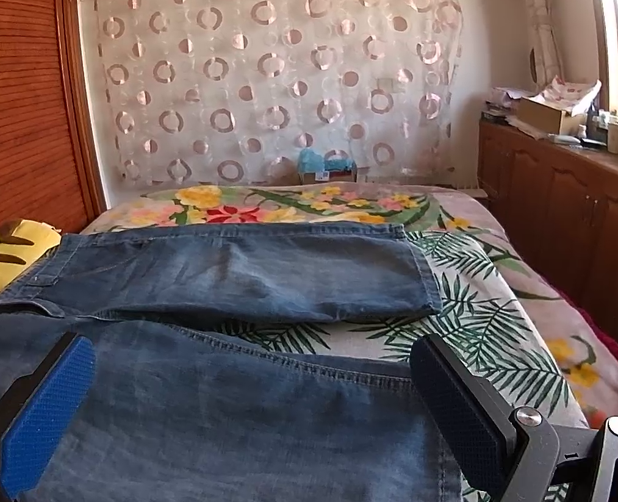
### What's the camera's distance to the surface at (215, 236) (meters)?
0.42

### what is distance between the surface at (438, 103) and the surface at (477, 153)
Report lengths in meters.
0.37

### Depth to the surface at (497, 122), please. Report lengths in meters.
1.84

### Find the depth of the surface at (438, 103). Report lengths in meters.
1.92

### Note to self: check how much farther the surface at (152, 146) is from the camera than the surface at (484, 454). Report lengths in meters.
2.04

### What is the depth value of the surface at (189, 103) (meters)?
2.02

